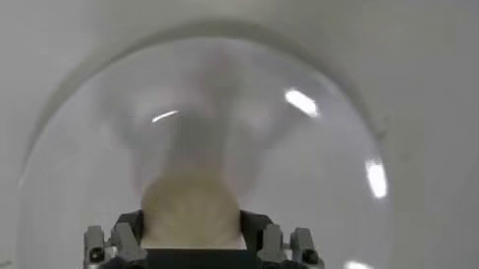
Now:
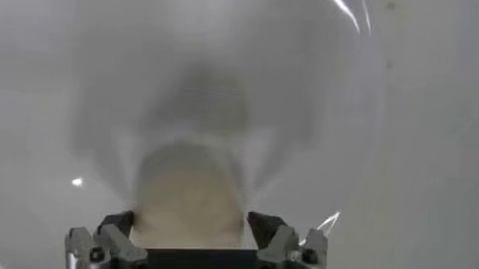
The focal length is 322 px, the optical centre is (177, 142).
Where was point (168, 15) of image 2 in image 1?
[216, 163]
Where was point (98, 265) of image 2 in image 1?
on the gripper
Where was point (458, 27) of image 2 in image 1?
[462, 177]
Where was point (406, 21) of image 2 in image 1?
[417, 170]
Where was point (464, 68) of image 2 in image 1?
[465, 211]
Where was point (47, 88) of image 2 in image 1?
[112, 216]
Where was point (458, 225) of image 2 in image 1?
out of view
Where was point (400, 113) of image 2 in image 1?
[406, 246]
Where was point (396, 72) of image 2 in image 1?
[404, 212]
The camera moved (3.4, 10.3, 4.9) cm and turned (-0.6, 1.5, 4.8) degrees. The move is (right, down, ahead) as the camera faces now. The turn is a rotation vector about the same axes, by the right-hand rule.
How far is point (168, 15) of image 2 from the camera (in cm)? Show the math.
Match in image 1: (216, 163)
Lens distortion: small
With the camera's turn undone = (216, 163) rotated by (0.6, -1.5, -4.8) degrees = (209, 157)
Parallax in y = 157 - 15 = 142 px
Pixels from centre = 157 - 142 = 15 px
Depth = (focal length × move down - pixels from centre × move ahead) / parallax = (322 × 10.3 - 15 × 4.9) / 142 = (3316.6 - 73.5) / 142 = 3243.1 / 142 = 22.8 cm
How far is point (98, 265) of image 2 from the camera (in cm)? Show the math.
Match in image 1: it moves with the camera, so can't triangulate
Depth ≈ 14.1 cm
